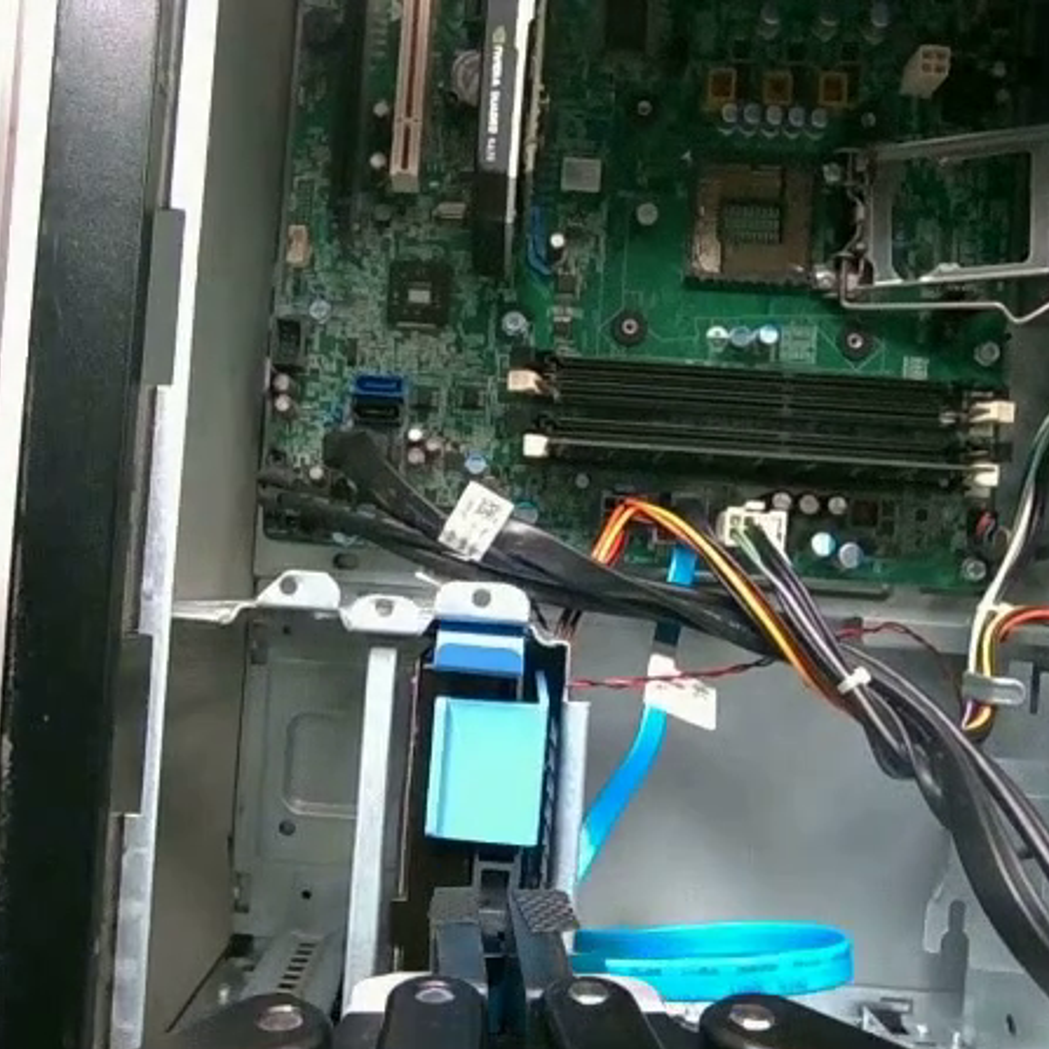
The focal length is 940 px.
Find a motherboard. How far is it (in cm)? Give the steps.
Position in the image: (693, 256)
Endpoints: (282, 233), (1042, 303)
Size in pixels = sqrt((1042 - 282)^2 + (303 - 233)^2) = 763 px
True size ≈ 24.4 cm
Distance = focal length * true size / size in pixels = 940 * 24.4 / 763 = 30.1 cm
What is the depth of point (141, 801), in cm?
16.5
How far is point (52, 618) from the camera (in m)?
0.160
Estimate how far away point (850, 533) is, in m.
0.304
